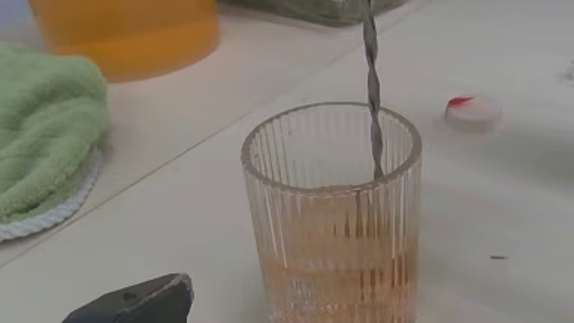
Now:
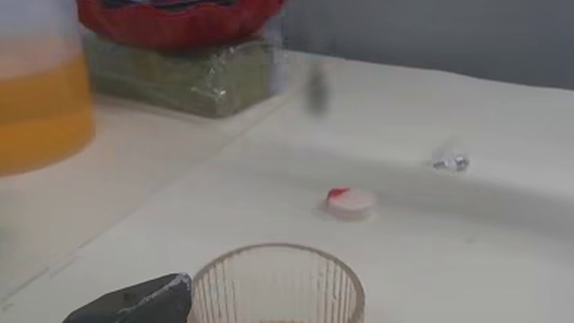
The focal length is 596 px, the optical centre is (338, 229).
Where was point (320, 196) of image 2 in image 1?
[440, 105]
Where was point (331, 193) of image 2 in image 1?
[452, 102]
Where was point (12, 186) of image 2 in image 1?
[138, 90]
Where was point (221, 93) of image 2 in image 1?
out of view
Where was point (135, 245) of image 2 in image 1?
hidden
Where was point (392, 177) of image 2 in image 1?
[525, 87]
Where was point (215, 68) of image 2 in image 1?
out of view
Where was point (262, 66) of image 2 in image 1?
out of view
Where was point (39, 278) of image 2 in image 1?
[151, 176]
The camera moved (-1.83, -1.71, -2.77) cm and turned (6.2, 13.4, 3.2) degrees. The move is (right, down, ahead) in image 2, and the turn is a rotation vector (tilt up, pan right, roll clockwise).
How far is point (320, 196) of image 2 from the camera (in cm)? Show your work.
Match in image 1: (440, 105)
Lens distortion: small
Without the rotation = (440, 105) rotated by (-6.2, -13.4, -3.2) degrees = (294, 171)
Disparity in x = 294 − 320 = -26 px
Pixels from centre = 294 − 338 = -44 px
Depth = (focal length × move right − pixels from centre × move ahead) / disparity = (596 × (-1.83) − (-44) × (-2.77)) / (-26) = (-1090.68 − 121.88) / (-26) = -1212.56 / (-26) = 46.6 cm
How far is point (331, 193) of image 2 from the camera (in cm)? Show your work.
Match in image 1: (452, 102)
Lens distortion: small
Without the rotation = (452, 102) rotated by (-6.2, -13.4, -3.2) degrees = (305, 168)
Disparity in x = 305 − 331 = -26 px
Pixels from centre = 305 − 338 = -33 px
Depth = (focal length × move right − pixels from centre × move ahead) / disparity = (596 × (-1.83) − (-33) × (-2.77)) / (-26) = (-1090.68 − 91.41) / (-26) = -1182.09 / (-26) = 45.5 cm
